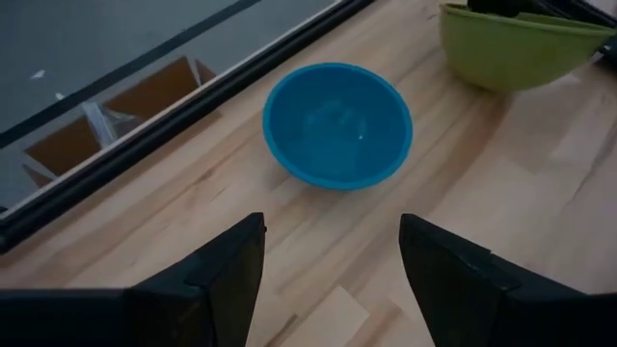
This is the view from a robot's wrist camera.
Determine whether the blue bowl at column 337, row 117 is wider than 40 cm.
=> no
What's the as-the-crow-flies distance from the blue bowl at column 337, row 117 to the green bowl at column 511, row 54, in cm?
=> 20.1 cm
What distance separates the blue bowl at column 337, row 117 from the camera, in cm?
=> 37.0 cm
